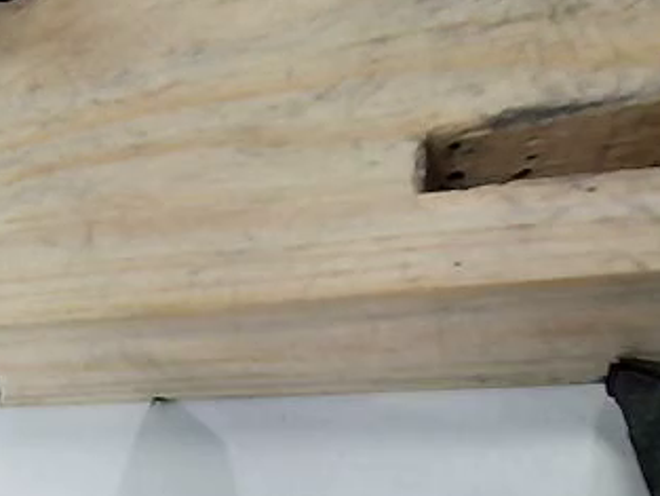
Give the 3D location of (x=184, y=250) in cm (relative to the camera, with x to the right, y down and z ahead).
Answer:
(-2.2, 0.1, 10.0)

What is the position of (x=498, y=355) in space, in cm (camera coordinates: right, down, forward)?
(2.5, 1.6, 9.4)

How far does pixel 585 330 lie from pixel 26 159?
0.106 m

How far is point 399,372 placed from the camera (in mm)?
101

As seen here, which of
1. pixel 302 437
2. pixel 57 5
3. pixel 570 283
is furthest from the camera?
pixel 57 5

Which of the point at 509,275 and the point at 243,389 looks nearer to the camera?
the point at 509,275

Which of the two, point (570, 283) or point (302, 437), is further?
point (302, 437)

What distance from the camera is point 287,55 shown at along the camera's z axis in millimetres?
124

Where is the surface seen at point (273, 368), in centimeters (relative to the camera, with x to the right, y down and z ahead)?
(-1.0, 2.0, 10.4)

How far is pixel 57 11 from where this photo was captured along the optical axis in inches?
6.72

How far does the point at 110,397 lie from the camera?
0.396 feet

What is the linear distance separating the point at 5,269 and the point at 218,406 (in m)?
0.043

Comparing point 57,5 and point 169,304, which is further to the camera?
point 57,5

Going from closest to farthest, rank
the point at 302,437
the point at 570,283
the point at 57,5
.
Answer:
the point at 570,283 → the point at 302,437 → the point at 57,5

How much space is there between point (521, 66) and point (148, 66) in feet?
0.245

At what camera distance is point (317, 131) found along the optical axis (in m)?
0.108

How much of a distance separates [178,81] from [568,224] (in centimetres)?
8.2

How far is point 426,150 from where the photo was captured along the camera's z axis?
3.90 inches

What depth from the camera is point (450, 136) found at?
0.099m

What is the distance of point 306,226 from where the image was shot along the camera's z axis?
3.74 inches

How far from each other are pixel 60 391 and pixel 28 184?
0.039 meters

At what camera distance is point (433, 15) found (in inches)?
4.65

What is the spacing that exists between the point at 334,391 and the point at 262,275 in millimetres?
29
